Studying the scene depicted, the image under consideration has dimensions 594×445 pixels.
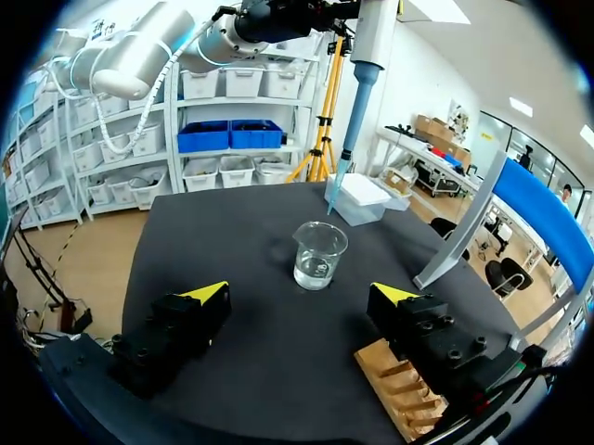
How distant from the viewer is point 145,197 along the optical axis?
1.242m

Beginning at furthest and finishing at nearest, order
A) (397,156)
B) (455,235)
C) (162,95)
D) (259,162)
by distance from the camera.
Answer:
(397,156) > (259,162) > (162,95) > (455,235)

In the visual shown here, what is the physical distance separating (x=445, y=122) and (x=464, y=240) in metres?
3.989

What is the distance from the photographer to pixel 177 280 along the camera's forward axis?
24.2 centimetres

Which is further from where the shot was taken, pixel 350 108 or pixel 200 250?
pixel 350 108

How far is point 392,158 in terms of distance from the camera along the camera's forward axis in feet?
9.380

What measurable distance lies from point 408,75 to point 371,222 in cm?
307.9

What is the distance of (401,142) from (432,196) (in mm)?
1404

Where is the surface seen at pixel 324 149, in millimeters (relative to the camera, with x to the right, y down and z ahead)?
(225, -645, 1812)

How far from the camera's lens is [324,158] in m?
1.628

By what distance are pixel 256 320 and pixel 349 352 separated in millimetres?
126

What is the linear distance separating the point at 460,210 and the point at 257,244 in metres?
3.500

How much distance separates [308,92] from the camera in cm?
168.6

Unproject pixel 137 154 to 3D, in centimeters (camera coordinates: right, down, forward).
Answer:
(-136.4, -51.9, 114.9)

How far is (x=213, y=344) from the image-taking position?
181 mm

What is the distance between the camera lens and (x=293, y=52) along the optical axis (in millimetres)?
1137

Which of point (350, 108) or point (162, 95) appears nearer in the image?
point (162, 95)

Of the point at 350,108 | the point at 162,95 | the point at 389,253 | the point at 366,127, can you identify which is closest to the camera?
the point at 389,253

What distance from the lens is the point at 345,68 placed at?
178.3 cm

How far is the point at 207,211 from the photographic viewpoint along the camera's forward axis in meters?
0.388

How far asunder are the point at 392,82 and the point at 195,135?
259.7cm

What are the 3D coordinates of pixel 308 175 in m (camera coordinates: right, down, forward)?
(0.071, -0.383, 1.818)

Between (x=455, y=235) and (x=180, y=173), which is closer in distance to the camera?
(x=455, y=235)
